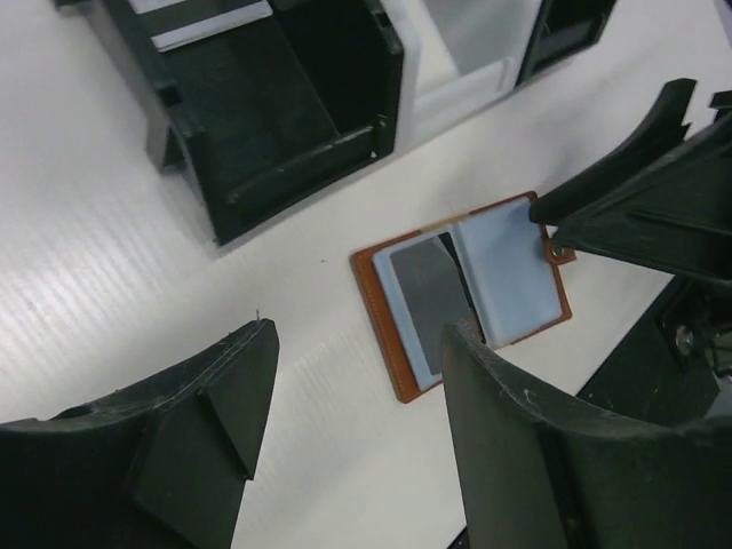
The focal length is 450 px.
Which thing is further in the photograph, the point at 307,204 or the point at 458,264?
the point at 458,264

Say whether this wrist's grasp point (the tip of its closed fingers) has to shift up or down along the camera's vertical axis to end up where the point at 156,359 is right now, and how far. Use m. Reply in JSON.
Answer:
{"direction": "down", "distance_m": 0.025}

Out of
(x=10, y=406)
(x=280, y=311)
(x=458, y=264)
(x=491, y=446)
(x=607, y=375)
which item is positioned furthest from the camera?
(x=607, y=375)

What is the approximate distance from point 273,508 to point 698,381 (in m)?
0.446

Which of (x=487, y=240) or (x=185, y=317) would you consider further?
(x=487, y=240)

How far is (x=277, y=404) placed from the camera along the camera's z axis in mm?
255

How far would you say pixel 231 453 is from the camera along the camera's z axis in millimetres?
102

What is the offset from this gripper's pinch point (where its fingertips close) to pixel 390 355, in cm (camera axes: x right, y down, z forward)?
(1.7, 3.3, 13.9)

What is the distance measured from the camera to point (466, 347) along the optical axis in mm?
114

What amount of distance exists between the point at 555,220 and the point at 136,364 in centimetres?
26.3

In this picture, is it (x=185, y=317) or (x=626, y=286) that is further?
(x=626, y=286)

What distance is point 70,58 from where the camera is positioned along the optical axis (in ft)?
0.714

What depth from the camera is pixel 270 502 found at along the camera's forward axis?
24.9 centimetres

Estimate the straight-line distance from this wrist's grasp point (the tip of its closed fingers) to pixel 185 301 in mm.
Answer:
127

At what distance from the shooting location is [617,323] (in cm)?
40.5

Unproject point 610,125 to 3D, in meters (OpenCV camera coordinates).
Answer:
(0.228, -0.146, 0.423)

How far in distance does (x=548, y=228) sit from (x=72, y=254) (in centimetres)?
31.3

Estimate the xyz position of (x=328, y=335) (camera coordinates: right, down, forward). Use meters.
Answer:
(-0.026, 0.035, 0.273)

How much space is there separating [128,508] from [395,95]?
0.218 meters

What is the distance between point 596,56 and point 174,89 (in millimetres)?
410

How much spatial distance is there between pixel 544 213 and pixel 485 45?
0.410 feet

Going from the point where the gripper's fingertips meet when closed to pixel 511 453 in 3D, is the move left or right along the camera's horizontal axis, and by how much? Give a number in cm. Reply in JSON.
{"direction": "right", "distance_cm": 2.7}

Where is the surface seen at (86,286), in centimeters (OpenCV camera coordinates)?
(-13.8, 0.4, 21.5)

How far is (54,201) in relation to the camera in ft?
0.691

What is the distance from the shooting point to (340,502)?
0.268m

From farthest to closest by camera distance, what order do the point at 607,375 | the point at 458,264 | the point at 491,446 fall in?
the point at 607,375
the point at 458,264
the point at 491,446

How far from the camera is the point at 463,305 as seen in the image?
0.316 m
